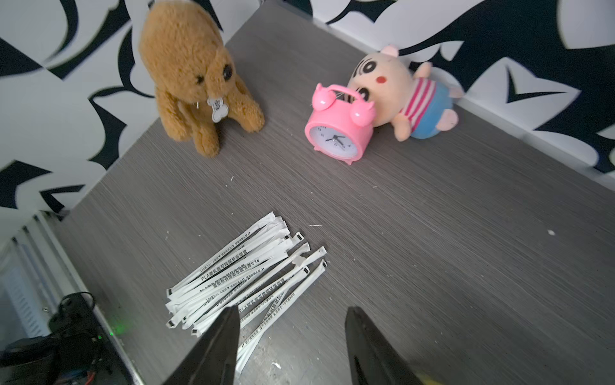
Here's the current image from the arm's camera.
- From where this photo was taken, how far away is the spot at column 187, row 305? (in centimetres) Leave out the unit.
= 37.0
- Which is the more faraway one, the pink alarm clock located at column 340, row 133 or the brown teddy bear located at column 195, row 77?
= pink alarm clock
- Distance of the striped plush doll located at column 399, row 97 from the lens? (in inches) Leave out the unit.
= 12.8
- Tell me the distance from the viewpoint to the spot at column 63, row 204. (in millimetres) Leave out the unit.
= 511
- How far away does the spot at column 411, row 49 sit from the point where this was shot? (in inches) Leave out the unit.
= 16.2
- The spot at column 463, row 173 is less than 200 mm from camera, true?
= nope
